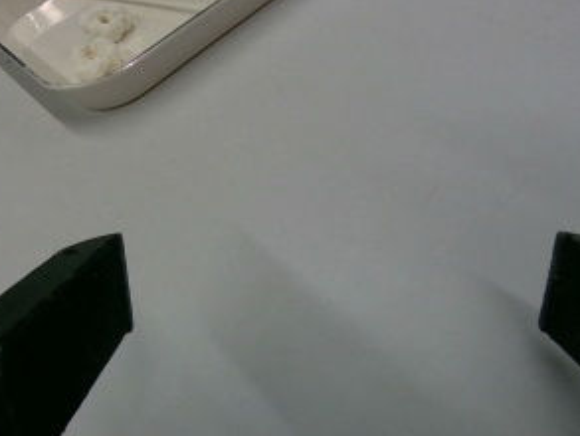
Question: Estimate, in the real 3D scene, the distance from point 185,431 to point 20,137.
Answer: 15.5 centimeters

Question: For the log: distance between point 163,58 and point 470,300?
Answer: 15.2 centimeters

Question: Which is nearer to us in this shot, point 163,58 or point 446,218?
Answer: point 446,218

